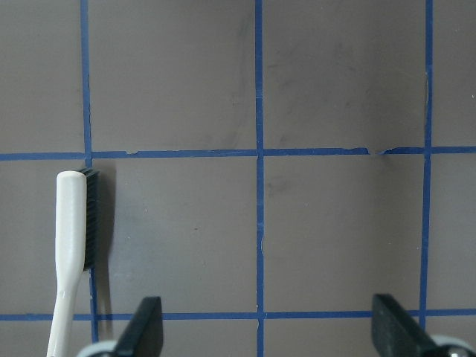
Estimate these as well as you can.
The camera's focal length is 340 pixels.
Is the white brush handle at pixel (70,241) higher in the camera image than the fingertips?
yep
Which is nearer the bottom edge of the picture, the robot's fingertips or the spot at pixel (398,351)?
the spot at pixel (398,351)
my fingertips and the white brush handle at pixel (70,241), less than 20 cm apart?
nope
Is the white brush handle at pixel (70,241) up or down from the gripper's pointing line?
down
